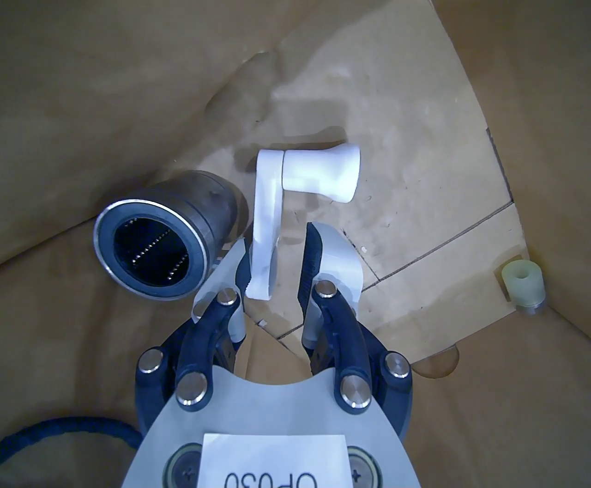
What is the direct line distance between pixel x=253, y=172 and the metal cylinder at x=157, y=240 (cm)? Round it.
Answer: roughly 7 centimeters
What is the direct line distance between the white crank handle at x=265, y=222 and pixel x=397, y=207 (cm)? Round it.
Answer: roughly 10 centimeters
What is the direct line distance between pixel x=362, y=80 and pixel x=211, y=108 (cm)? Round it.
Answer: roughly 9 centimeters
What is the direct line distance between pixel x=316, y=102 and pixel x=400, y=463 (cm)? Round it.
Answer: roughly 16 centimeters
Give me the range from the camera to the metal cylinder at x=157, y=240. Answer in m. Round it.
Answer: Approximately 0.12 meters.
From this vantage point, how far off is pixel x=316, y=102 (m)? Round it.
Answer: 0.13 meters or so.
